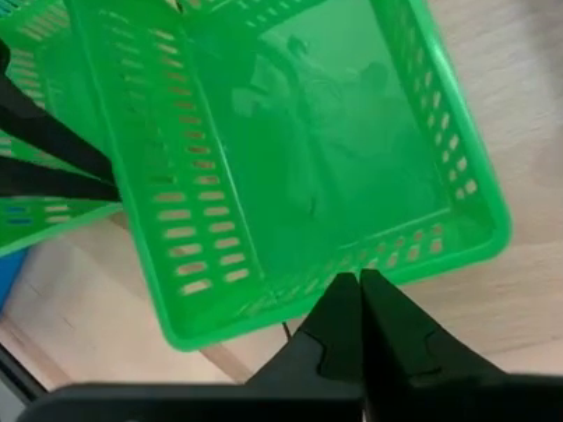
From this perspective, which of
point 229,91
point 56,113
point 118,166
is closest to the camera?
point 118,166

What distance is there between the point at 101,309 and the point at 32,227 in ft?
0.229

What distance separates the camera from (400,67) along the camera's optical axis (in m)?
0.209

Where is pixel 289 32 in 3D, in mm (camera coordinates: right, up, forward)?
(5, 92, 236)

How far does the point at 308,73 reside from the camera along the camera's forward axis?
0.233 meters

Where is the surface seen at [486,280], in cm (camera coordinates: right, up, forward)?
(9.4, -3.2, 20.2)

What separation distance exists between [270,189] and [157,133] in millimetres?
66

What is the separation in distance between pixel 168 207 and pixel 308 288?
0.227 ft

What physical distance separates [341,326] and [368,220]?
0.150 meters

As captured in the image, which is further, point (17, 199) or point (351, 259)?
point (17, 199)

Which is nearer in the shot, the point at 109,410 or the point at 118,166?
the point at 109,410

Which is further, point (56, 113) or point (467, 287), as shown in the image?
point (56, 113)

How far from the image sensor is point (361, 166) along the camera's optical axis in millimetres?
223

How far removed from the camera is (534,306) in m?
0.194

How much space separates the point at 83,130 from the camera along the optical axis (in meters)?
0.298

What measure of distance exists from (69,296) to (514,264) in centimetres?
27.4

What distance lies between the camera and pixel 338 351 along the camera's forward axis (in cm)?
6.7

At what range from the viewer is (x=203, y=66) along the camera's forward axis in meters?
0.252

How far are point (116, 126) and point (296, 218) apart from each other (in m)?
0.099

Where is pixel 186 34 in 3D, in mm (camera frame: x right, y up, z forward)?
(-52, 98, 255)

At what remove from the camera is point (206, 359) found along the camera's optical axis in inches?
10.56

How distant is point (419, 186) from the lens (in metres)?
0.212

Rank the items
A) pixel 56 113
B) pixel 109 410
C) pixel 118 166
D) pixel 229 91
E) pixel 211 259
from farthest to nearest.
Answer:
pixel 56 113 > pixel 229 91 > pixel 211 259 > pixel 118 166 > pixel 109 410
